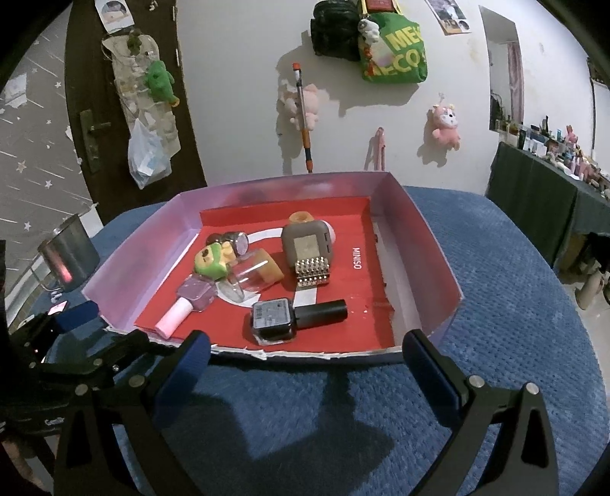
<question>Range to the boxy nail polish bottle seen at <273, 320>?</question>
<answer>~17.2 cm.</answer>
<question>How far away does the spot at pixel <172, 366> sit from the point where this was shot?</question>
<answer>~7.3 cm.</answer>
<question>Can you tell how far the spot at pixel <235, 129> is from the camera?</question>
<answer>~112.9 cm.</answer>
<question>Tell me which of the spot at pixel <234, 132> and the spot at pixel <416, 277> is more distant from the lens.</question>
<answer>The spot at pixel <234, 132>.</answer>
